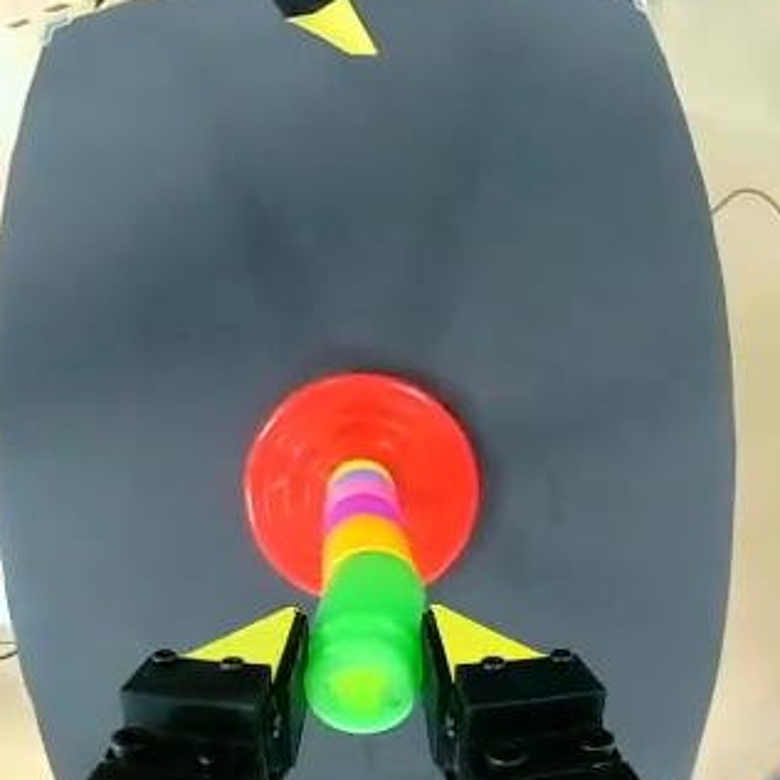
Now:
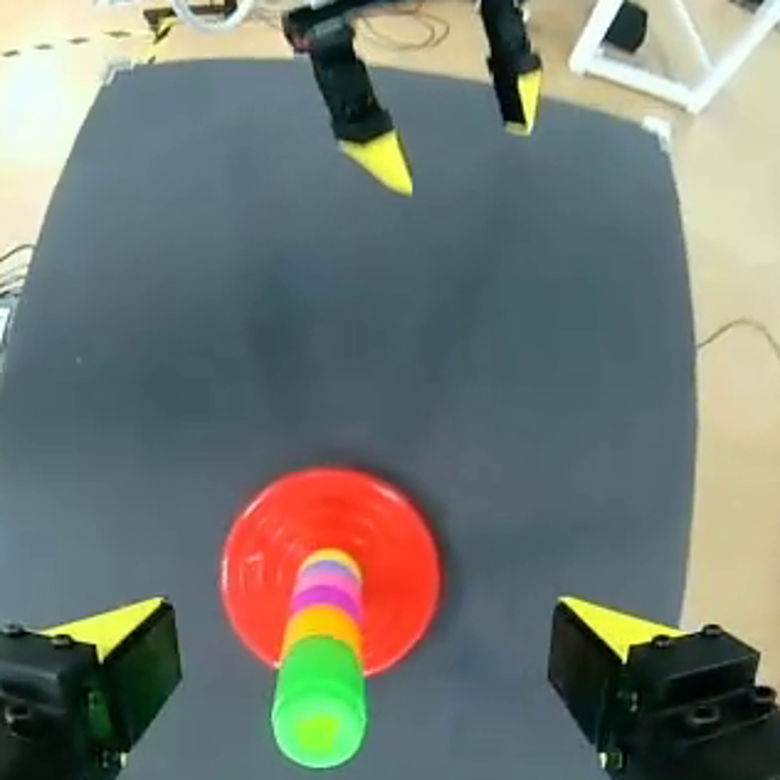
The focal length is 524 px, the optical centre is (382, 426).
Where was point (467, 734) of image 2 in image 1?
[528, 638]
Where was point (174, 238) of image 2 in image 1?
[142, 175]
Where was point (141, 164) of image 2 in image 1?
[97, 112]
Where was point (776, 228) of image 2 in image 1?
[766, 95]
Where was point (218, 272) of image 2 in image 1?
[194, 199]
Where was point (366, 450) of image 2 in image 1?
[379, 351]
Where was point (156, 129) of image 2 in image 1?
[106, 75]
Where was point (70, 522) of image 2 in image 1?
[86, 485]
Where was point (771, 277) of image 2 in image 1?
[768, 144]
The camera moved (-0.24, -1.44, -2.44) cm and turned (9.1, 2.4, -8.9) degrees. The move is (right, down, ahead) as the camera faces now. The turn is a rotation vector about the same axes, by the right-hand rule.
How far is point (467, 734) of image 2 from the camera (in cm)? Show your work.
Same point in image 1: (528, 638)
Lens distortion: too large to triangulate
Estimated depth ≈ 39.4 cm
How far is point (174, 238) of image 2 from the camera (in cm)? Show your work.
Same point in image 1: (142, 175)
Lens distortion: too large to triangulate
Estimated depth ≈ 43.5 cm
